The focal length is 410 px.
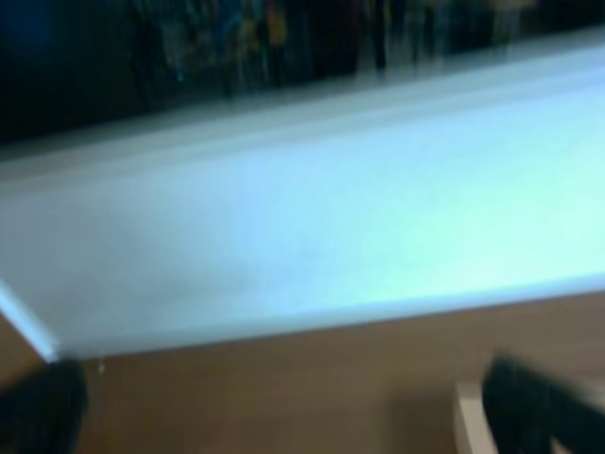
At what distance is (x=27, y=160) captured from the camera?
1.763ft

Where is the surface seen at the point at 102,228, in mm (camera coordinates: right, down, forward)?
(-294, 3, 591)

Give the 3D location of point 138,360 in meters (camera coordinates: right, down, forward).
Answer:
(-0.306, 0.247, 0.746)

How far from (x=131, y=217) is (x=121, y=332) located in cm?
26.8

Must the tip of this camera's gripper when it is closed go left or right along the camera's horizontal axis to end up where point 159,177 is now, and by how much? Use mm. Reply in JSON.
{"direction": "left", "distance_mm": 188}

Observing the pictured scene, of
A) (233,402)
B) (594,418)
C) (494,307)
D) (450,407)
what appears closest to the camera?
(594,418)

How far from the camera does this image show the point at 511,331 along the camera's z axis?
0.659 m

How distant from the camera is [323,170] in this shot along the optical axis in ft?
1.786

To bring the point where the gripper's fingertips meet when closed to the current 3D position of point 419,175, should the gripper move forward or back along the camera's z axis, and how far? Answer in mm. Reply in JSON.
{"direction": "forward", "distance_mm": 457}

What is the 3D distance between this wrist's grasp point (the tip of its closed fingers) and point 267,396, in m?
0.597

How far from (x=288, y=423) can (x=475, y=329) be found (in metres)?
0.336

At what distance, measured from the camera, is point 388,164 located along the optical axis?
0.540 m

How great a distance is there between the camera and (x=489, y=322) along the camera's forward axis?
2.234 ft

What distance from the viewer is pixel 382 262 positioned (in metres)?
0.644

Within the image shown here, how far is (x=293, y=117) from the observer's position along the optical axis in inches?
20.08

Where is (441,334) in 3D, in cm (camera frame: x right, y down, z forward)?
(22.8, 17.7, 67.7)

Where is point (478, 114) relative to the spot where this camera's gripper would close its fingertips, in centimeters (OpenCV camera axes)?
(21.8, -17.1, 40.9)

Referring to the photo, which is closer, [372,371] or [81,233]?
[81,233]

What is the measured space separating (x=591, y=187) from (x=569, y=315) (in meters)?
0.220

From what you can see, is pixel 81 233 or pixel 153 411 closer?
pixel 81 233

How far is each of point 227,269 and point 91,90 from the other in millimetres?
323

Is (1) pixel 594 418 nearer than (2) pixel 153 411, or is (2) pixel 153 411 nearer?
(1) pixel 594 418

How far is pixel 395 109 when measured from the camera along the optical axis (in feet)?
1.650

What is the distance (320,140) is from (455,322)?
0.395 metres

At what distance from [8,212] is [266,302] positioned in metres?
0.410

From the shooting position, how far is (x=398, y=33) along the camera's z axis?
21.78 inches

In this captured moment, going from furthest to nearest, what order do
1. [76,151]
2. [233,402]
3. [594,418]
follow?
[233,402] > [76,151] > [594,418]
